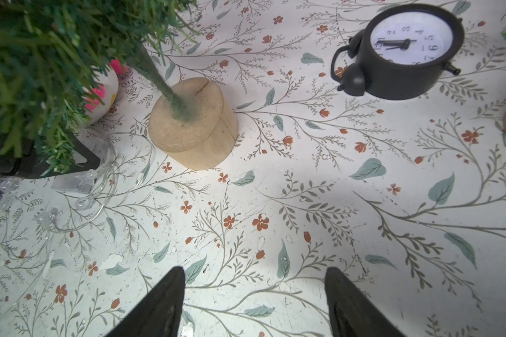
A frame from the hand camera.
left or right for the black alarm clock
Right
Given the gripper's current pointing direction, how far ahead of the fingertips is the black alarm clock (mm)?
About 171 millimeters
